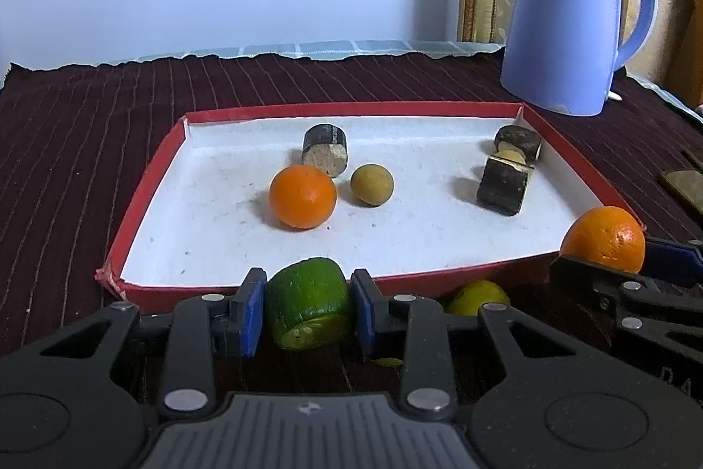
Find the orange at (301, 191) in the image. Is the lime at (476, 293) to the right or left of it? Return JSON.
=> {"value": "right"}
If the gripper picked up the cut green fruit at (307, 296), would it bring it closer to the camera or farther from the camera to place it at the orange at (301, 191)? Return JSON.
=> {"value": "farther"}
i want the tray at (197, 224) where the orange at (301, 191) is. how far left/right, up/down and forward/back in camera terms? [inches] Positive means right and up and forward. Return JSON.
=> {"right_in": 2.8, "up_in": 0.9, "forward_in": -0.8}
Relative to the lime, tell me if the cut green fruit at (307, 296) is right or left in the image. Return JSON.
=> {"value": "left"}
Compared with 0.71 inches, is the orange at (301, 191) wider? Return JSON.
=> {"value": true}
To reach the orange at (301, 191) in this image, which way should the lime go vertically? Return JSON.
=> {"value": "up"}
